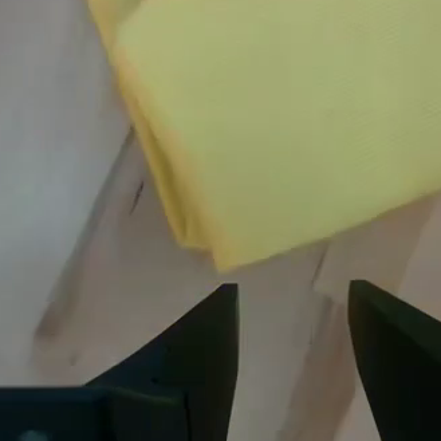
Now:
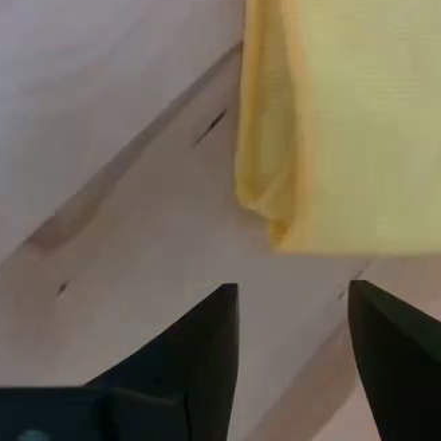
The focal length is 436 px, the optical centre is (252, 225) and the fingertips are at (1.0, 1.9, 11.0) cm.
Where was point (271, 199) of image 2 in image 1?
[197, 235]
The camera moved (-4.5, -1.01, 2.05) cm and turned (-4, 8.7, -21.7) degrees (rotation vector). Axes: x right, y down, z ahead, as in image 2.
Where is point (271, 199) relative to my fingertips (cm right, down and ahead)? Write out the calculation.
In image 1: (197, 235)
Lens distortion: small
Without the rotation = (197, 235) rotated by (4, -8.7, 21.7) degrees = (135, 171)
Disparity in x = 135 - 271 = -136 px
Pixels from centre = 135 - 252 = -117 px
Depth = (focal length * move right - pixels from centre * move ahead) / disparity = (436 * (-4.5) - (-117) * 2.05) / (-136) = (-1962 - (-239.85)) / (-136) = -1722.15 / (-136) = 12.7 cm
Right of the camera = (x - centre x) * depth / focal length = (271 - 252) * 12.7 / 436 = 0.6 cm
Down from the camera = (y - centre y) * depth / focal length = (199 - 225) * 12.7 / 436 = -0.8 cm
Offset = (right, down, depth) - fingertips = (0.6, -0.8, 12.7) - (1.0, 1.9, 11.0) = (-0.4, -2.7, 1.7) cm
Between the fingers? no
